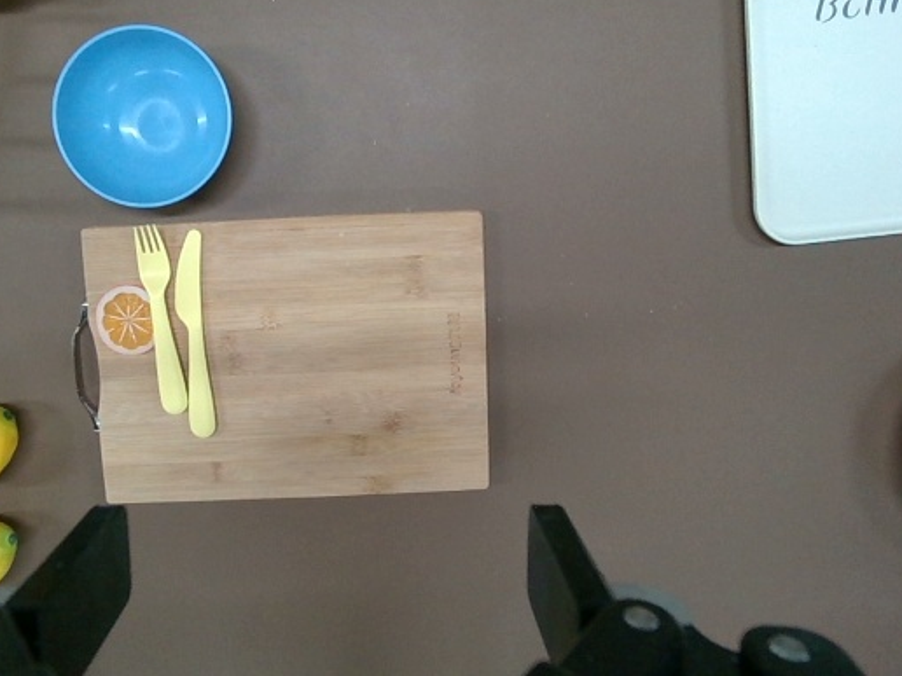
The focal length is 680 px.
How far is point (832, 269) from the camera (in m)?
0.570
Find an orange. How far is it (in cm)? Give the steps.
Pixel: (124, 322)
Opposite edges: (124, 287), (124, 353)
Apparent size = 353 − 287 = 66 px
Actual size ≈ 5.5 cm
Distance from the camera = focal length × actual size / apparent size = 680 × 5.5 / 66 = 56.7 cm
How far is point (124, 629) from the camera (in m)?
0.601
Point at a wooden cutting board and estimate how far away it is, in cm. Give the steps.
Pixel: (345, 327)
Opposite edges: (101, 365), (485, 350)
Apparent size = √((485 − 101)² + (365 − 350)²) = 384 px
Actual size ≈ 32.0 cm
Distance from the camera = focal length × actual size / apparent size = 680 × 32.0 / 384 = 56.7 cm
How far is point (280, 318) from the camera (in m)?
0.560
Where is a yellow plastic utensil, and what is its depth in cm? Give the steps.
Pixel: (147, 238)
Opposite edges: (149, 226), (173, 413)
Apparent size = √((173 − 149)² + (413 − 226)²) = 189 px
Actual size ≈ 15.6 cm
Distance from the camera = focal length × actual size / apparent size = 680 × 15.6 / 189 = 56.1 cm
